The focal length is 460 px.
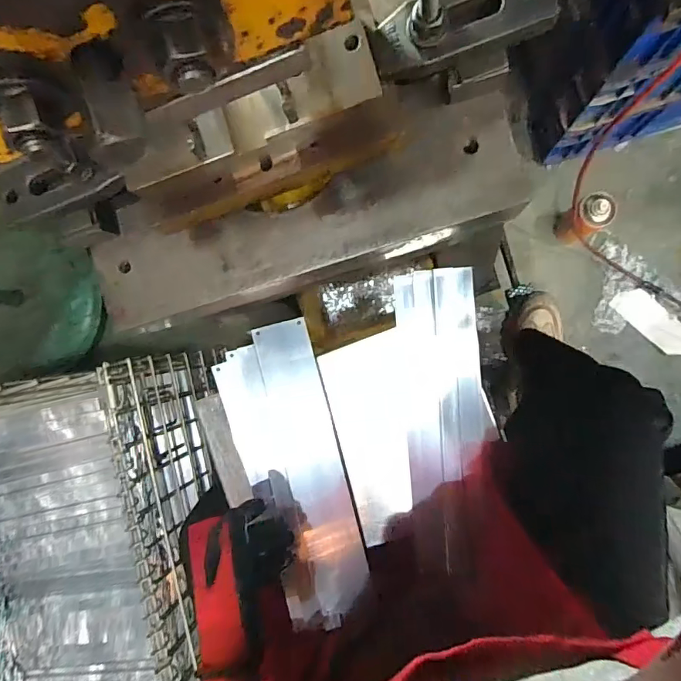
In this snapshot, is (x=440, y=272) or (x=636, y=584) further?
(x=440, y=272)

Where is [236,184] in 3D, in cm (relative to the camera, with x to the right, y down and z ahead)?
(-7.9, -11.9, 35.1)

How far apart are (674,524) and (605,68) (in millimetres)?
696

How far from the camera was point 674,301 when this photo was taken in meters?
0.947

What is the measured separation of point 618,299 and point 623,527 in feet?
2.332

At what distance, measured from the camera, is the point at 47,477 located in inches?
38.99

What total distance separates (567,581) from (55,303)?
1.178 metres

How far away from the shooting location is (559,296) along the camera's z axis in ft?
3.279

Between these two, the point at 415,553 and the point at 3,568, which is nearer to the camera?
the point at 415,553

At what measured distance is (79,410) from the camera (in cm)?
106.9

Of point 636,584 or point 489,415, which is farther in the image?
point 489,415

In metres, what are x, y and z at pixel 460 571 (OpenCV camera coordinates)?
(0.124, 0.239, 0.474)

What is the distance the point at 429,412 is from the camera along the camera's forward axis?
49.3cm

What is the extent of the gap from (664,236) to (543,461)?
2.589 ft

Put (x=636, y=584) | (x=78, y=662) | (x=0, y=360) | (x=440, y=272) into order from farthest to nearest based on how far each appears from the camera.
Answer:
(x=0, y=360), (x=78, y=662), (x=440, y=272), (x=636, y=584)

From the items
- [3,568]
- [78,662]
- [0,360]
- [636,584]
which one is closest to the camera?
[636,584]

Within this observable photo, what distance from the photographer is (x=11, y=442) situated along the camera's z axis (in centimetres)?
93.2

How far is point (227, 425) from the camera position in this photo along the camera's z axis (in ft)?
1.758

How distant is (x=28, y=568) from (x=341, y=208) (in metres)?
1.019

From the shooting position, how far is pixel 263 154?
0.342m

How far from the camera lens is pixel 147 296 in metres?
0.409

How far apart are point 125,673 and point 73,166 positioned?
1170 mm

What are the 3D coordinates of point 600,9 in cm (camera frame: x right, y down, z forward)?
(36.2, -46.1, 64.0)
